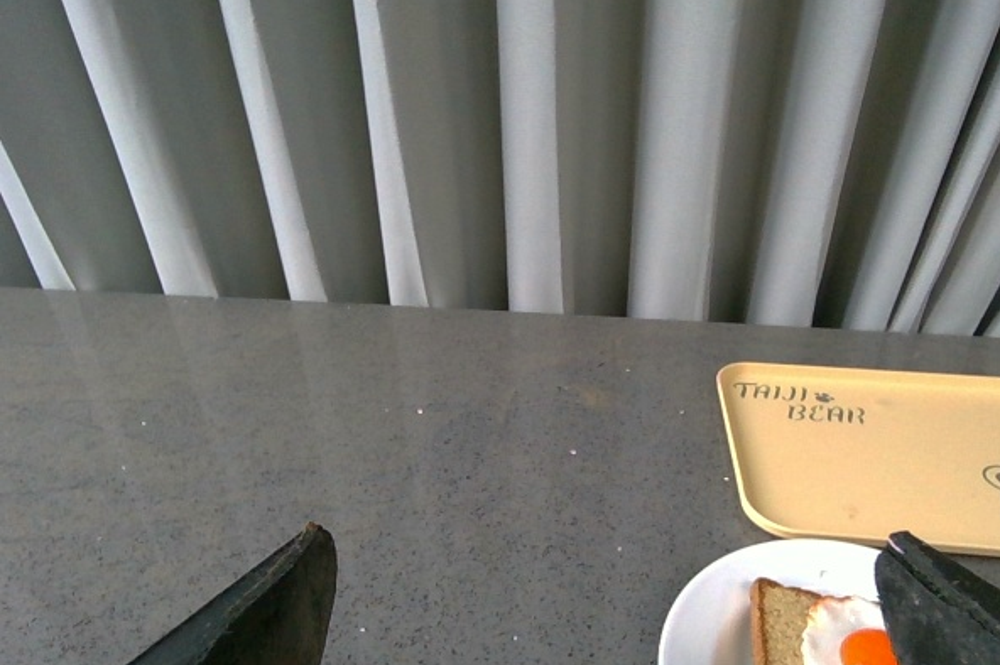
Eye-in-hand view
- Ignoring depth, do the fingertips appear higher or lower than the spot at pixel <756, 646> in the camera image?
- The fingertips are higher in the camera image.
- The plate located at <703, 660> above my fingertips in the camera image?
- No.
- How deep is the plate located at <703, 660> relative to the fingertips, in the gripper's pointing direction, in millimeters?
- Close to 149 millimeters.
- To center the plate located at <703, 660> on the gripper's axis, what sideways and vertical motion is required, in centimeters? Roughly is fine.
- The gripper should go 7 centimeters to the right and 21 centimeters down.
